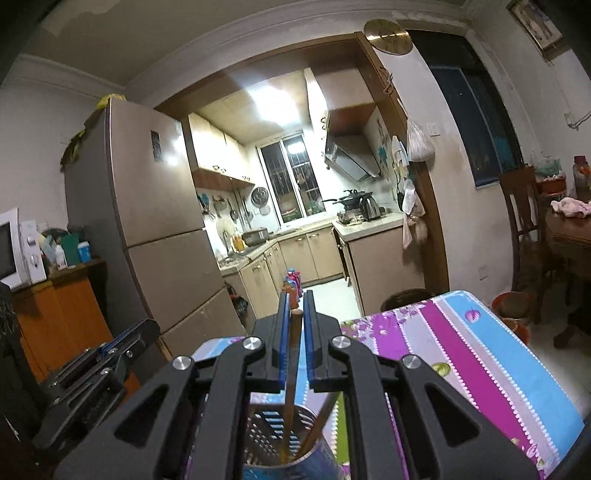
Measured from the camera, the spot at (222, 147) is 239.7 centimeters away.
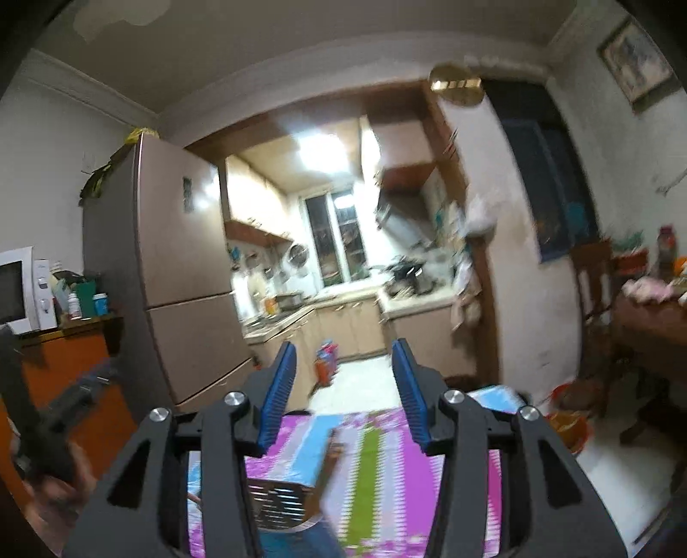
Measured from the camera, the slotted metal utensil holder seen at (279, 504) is 21.3 centimeters away.
